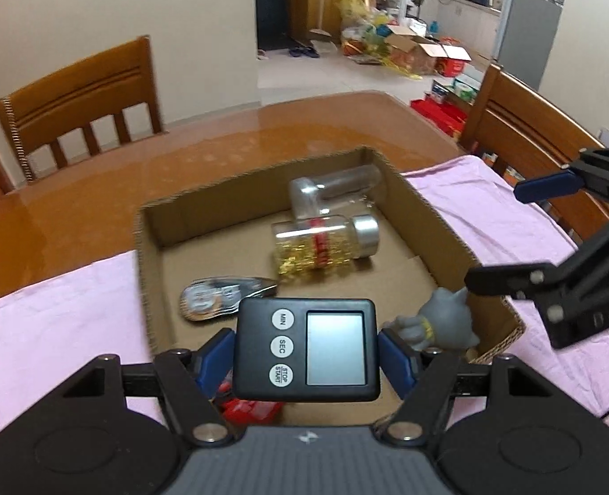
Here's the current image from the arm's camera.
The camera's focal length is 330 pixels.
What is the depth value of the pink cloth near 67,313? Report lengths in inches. approximately 11.0 in
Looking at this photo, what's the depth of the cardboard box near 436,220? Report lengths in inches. approximately 10.9 in
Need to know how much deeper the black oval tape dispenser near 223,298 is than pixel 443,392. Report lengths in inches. approximately 7.9 in
